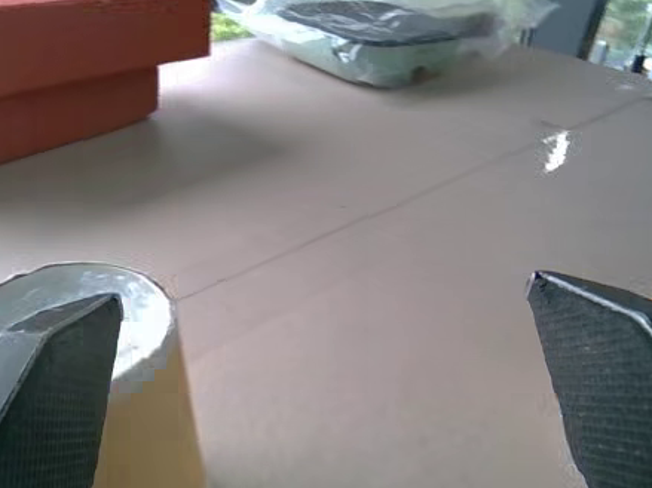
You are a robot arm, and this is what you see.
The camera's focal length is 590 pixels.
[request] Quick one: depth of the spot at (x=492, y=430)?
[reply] Around 23.4 centimeters.
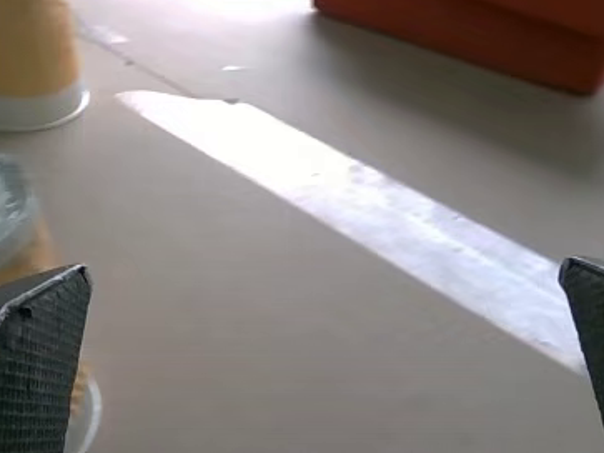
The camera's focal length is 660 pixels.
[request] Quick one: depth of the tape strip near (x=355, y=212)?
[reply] Around 31.0 centimeters.
